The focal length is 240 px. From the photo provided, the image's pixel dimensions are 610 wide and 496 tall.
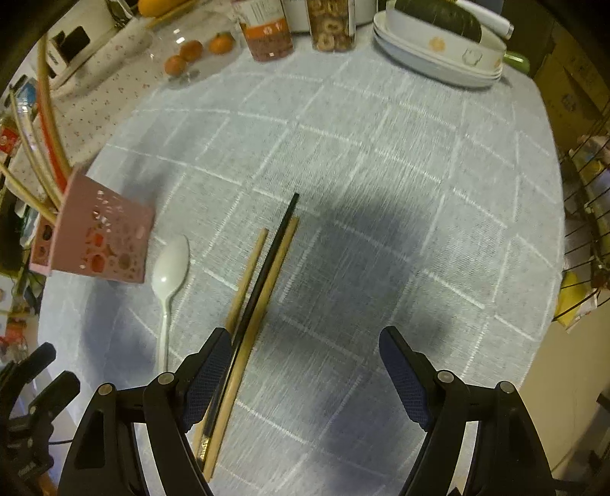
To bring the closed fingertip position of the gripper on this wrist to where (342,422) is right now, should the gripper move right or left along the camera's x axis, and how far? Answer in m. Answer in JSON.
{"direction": "right", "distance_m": 0.024}

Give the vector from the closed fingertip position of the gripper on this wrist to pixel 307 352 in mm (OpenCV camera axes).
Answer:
(0, 18, 17)

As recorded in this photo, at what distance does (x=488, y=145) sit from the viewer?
0.497 ft

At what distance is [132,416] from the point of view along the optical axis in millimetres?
53

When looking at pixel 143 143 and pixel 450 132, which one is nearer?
pixel 450 132

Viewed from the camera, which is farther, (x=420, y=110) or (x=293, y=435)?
(x=420, y=110)

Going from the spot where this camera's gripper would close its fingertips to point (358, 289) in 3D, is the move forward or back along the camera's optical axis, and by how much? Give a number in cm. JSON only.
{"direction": "forward", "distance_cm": 2.0}

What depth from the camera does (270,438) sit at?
0.137 meters

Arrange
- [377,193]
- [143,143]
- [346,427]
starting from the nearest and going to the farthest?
[346,427]
[377,193]
[143,143]

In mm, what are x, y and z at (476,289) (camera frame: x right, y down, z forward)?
(123, 16, 136)

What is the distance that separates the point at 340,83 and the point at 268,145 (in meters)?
0.109

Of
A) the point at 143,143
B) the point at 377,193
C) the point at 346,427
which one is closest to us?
the point at 346,427

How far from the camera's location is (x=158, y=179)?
19.3 cm

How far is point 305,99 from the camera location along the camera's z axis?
0.185 metres

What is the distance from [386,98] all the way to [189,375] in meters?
0.258

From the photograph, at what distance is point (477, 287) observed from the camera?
13.7cm

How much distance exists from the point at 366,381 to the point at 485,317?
3.90 inches

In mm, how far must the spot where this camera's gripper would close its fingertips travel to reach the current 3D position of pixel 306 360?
28

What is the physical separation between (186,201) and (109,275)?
0.092 metres

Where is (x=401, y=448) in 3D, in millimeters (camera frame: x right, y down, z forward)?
(69, 130, 122)

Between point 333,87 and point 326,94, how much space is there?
1.5 cm

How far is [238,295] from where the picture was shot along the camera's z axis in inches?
6.22

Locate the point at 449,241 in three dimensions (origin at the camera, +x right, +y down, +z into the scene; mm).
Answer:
(103, -19, 146)

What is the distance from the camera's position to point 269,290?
0.508ft

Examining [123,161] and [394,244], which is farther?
[123,161]

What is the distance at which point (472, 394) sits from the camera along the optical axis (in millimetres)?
61

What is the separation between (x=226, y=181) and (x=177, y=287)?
96 mm
